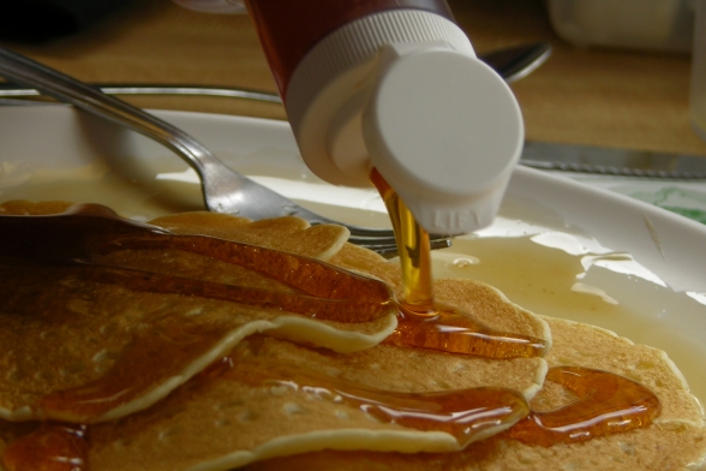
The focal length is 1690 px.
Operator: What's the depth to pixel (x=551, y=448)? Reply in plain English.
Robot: Roughly 37.0 cm from the viewpoint.
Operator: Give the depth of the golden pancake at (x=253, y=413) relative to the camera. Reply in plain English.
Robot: 35.0 cm from the camera.
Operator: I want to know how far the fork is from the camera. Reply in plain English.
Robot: About 51.1 cm from the camera.
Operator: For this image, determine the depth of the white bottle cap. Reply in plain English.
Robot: It's about 34.5 cm away.
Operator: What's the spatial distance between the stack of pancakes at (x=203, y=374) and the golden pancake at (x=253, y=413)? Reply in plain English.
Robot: The distance is about 2.0 cm.
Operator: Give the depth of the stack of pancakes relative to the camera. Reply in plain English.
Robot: It's 36.5 cm away.
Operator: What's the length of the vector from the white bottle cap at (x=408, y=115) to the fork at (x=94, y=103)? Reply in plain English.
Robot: 18.7 cm
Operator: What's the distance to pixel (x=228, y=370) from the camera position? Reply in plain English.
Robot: Around 36.6 cm.
